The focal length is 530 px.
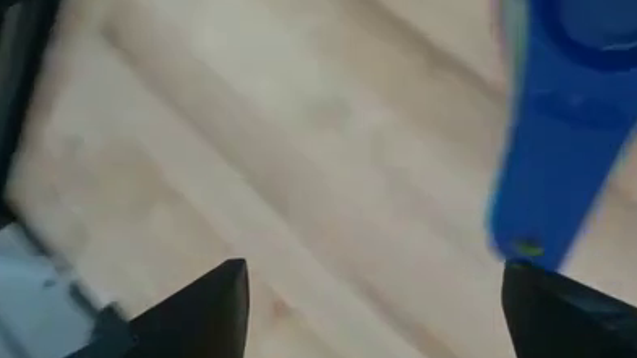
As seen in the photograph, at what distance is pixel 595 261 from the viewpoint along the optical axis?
238 millimetres

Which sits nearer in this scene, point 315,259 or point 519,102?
point 519,102

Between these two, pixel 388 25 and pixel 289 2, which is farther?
pixel 289 2

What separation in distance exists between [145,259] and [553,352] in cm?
35.7

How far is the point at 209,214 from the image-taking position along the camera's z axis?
13.97 inches

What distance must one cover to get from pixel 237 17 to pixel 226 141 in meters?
0.076

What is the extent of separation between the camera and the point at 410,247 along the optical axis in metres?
0.285

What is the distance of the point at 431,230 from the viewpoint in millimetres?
276

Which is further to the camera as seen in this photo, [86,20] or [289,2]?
[86,20]

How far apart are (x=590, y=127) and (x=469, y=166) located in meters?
0.096

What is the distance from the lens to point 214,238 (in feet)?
1.173

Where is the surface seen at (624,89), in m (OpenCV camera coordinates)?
(0.094, -0.027, 0.158)

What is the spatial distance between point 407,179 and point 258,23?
0.408 feet

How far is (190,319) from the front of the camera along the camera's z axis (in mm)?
76

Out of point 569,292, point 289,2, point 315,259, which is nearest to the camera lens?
point 569,292

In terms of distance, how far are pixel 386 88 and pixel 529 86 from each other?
0.358ft

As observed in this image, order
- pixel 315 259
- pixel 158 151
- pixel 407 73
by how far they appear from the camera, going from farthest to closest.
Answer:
pixel 158 151 > pixel 315 259 > pixel 407 73

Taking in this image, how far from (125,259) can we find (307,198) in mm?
180

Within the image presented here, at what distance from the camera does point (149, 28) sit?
1.147 ft

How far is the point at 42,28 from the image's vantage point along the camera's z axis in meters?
0.392

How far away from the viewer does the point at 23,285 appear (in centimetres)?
48.9

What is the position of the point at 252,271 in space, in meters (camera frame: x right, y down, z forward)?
(-0.043, 0.061, 0.347)

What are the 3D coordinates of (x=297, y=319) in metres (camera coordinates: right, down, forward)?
(-0.013, 0.090, 0.335)
